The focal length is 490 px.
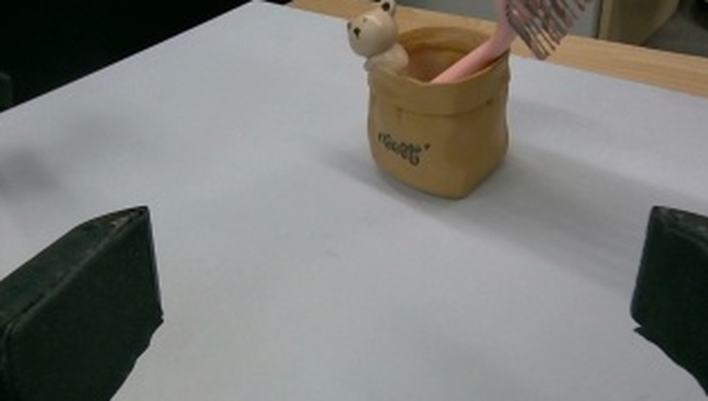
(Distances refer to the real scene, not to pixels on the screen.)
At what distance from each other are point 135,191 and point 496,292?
0.260m

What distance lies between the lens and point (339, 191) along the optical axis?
310 mm

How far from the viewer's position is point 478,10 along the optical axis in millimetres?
1531

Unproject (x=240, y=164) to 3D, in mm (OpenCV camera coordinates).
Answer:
(-82, -26, 352)

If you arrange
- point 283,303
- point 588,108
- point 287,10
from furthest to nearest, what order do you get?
point 287,10 → point 588,108 → point 283,303

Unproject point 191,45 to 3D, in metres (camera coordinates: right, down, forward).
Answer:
(-0.189, -0.180, 0.561)

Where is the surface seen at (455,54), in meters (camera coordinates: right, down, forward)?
(0.061, -0.087, 0.289)

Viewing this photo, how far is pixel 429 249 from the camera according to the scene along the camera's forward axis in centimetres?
25.8

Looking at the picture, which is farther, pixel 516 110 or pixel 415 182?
pixel 516 110

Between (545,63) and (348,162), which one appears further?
(545,63)

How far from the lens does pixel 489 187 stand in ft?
0.944

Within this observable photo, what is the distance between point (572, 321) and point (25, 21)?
1.193 metres

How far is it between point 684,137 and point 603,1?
1220 millimetres

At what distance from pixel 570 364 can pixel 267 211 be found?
0.188 meters

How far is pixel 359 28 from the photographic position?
25.2 centimetres

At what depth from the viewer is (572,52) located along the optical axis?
42.5 centimetres

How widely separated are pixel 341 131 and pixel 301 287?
148mm

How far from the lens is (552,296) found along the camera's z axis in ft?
0.734

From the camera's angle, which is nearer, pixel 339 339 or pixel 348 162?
pixel 339 339

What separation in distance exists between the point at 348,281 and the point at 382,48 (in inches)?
4.84

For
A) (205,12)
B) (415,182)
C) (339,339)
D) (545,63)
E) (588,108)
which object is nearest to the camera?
(339,339)

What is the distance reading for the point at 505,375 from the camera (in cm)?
19.9

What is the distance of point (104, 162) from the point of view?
0.391 metres
